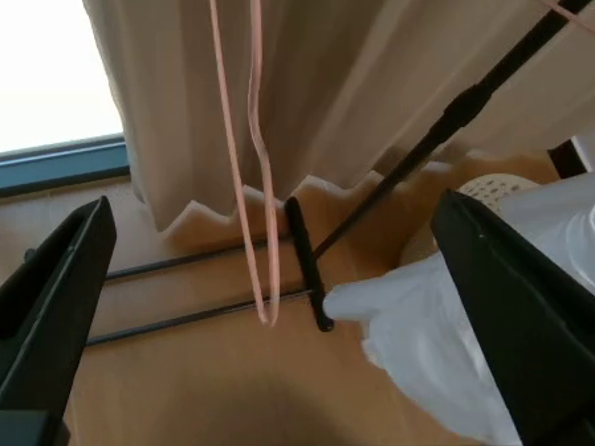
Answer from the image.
1. Let me know the depth of the surface at x=69, y=21. In metres, please.
0.816 m
2. What's the distance from my viewpoint to the surface at x=113, y=180 (metres)?
1.237 m
3. Please verify whether the lens is less than 2 m from the surface at x=161, y=342. Write 1 for yes and 0 for no.
1
4. What's the depth to the surface at x=210, y=350 (metres)?
1.115 m
5. What depth would a depth sensor at the camera report for the surface at x=292, y=180 (metres)?
1.126 m
6. Along the viewing direction, how far away is the surface at x=312, y=306 (metres)?
1.211 m
7. how far the surface at x=69, y=21 from the surface at x=161, y=342
In metres, please.
0.778 m
